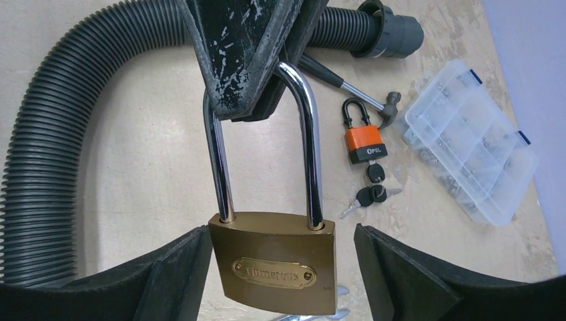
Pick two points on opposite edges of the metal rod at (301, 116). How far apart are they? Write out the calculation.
Physical size ~ 5.6 cm
Opposite edges: (290, 64), (322, 213)
Size in the image = sqrt((322 - 290)**2 + (213 - 64)**2) = 152 px
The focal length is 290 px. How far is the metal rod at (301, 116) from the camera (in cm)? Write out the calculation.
Distance from the camera = focal length * physical size / size in the image = 290 * 5.6 / 152 = 10.7 cm
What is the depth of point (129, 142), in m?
0.282
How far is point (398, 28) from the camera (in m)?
0.353
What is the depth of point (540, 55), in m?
0.448
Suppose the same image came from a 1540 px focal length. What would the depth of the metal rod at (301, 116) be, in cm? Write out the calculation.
Distance from the camera = focal length * physical size / size in the image = 1540 * 5.6 / 152 = 56.7 cm
